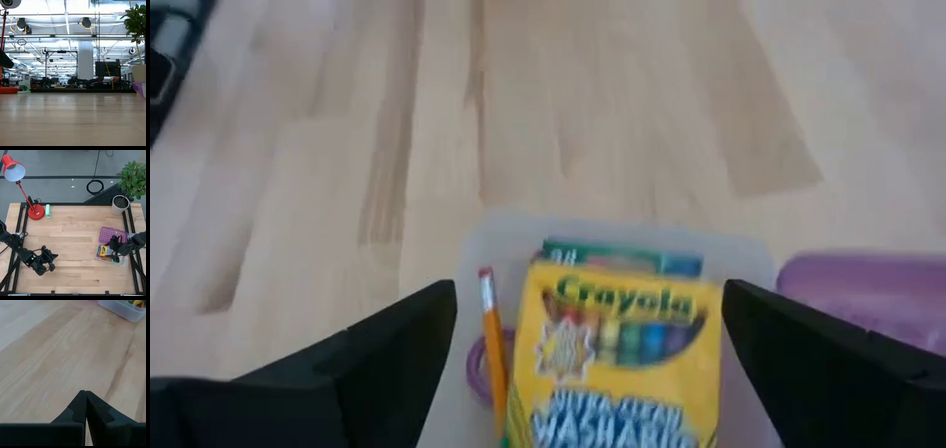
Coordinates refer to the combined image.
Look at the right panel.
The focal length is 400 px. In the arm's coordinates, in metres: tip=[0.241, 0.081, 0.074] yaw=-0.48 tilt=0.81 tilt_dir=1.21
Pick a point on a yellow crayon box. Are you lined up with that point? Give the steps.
Yellow crayon box: pixel (618, 361)
Where the gripper would land, going straight down: (594, 327)
Offset right in the picture ≈ 0.007 m
Offset up in the picture ≈ -0.012 m
Picture right, in the arm's axes = (cos(yaw), sin(yaw)) = (cos(-0.48), sin(-0.48)) = (0.887, -0.462)
Picture up, in the arm's axes = (-sin(yaw), cos(yaw)) = (0.462, 0.887)
Move = offset right × picture right + offset up × picture up = 0.007 × (0.887, -0.462) + (-0.012) × (0.462, 0.887) = (0.001, -0.014) m
New position = tip + move = (0.241, 0.081) + (0.001, -0.014) = (0.242, 0.067) m
Distance to move = √(0.001² + (-0.014)²) = 0.014 m
Lined up (within 0.02 m)? 0.014 < 0.02, so yes
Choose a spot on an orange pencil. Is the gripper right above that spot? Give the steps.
Orange pencil: pixel (492, 342)
Where the gripper would land, going straight down: (594, 327)
Offset right in the picture ≈ -0.044 m
Offset up in the picture ≈ -0.002 m
Picture right, in the arm's axes = (cos(yaw), sin(yaw)) = (cos(-0.48), sin(-0.48)) = (0.887, -0.462)
Picture up, in the arm's axes = (-sin(yaw), cos(yaw)) = (0.462, 0.887)
Move = offset right × picture right + offset up × picture up = -0.044 × (0.887, -0.462) + (-0.002) × (0.462, 0.887) = (-0.040, 0.019) m
New position = tip + move = (0.241, 0.081) + (-0.040, 0.019) = (0.201, 0.100) m
Distance to move = √((-0.040)² + 0.019²) = 0.044 m
Lined up (within 0.02 m)? 0.044 ≥ 0.02, so no
